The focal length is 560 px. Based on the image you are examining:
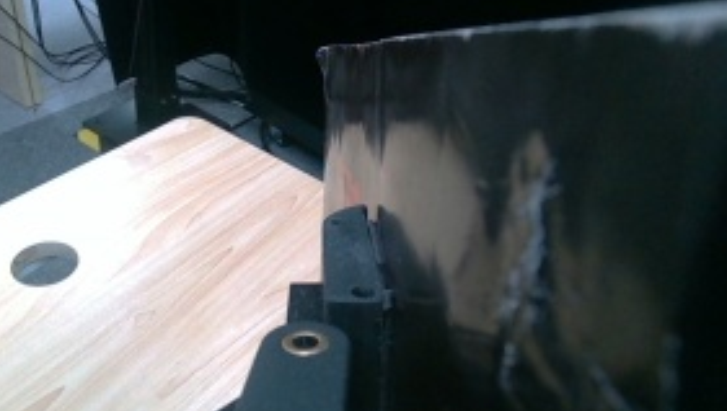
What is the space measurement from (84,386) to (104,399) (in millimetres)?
18

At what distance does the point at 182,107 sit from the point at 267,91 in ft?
0.866

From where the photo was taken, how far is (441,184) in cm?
7.9

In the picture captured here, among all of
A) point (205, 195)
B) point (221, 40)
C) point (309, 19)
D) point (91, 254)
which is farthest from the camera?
point (221, 40)

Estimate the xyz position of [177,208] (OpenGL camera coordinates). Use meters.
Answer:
(-0.174, -0.002, -0.512)

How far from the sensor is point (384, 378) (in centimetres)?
8.8

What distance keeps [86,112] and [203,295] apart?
1405 mm

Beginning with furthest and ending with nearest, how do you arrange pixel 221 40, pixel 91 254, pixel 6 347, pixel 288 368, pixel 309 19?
1. pixel 221 40
2. pixel 309 19
3. pixel 91 254
4. pixel 6 347
5. pixel 288 368

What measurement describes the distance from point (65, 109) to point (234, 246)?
1390 mm

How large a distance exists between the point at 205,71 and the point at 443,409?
188.1cm

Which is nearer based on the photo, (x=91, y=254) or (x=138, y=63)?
(x=91, y=254)

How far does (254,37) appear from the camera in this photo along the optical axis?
1.567 metres

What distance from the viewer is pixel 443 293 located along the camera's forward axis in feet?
0.253

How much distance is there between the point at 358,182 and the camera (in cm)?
15.1

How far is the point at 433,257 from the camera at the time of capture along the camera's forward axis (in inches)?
3.18

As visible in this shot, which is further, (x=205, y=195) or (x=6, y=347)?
(x=205, y=195)

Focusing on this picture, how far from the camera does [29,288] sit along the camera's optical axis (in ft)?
1.346

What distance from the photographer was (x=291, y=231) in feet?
1.700

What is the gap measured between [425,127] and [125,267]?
419 mm

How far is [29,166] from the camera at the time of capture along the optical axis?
1380 mm

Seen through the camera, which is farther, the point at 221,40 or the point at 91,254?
the point at 221,40

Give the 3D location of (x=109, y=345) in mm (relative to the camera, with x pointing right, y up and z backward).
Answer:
(-182, -100, -387)

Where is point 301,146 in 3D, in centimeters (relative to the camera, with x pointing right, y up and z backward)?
(-18.9, 17.8, -168.1)
